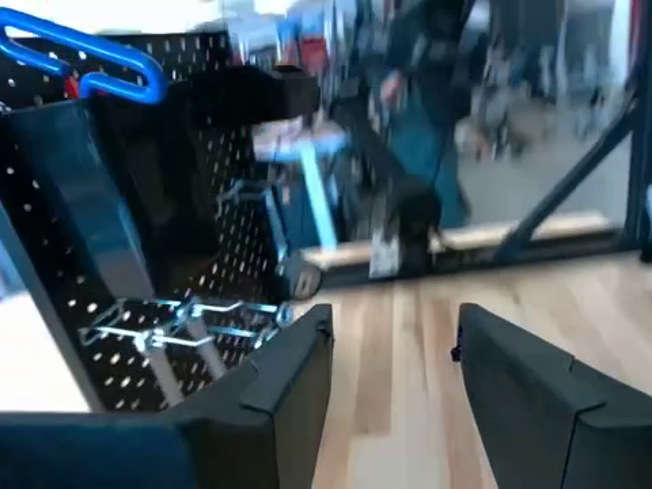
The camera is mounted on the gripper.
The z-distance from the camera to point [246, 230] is 0.507 m.
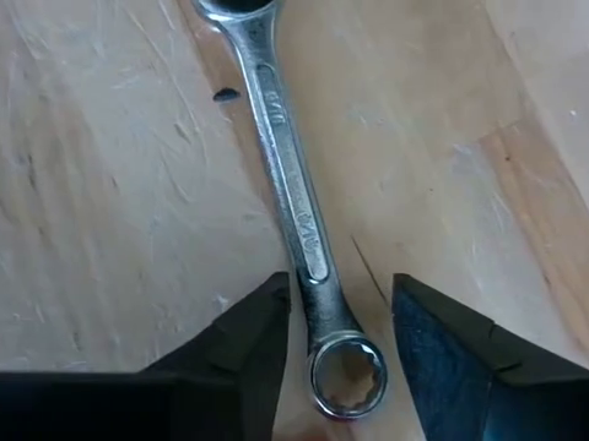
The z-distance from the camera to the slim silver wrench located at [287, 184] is 0.109 m.
